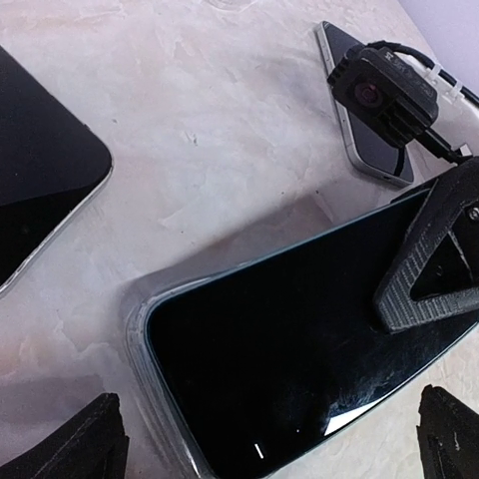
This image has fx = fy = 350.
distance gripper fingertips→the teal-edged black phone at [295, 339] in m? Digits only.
0.03
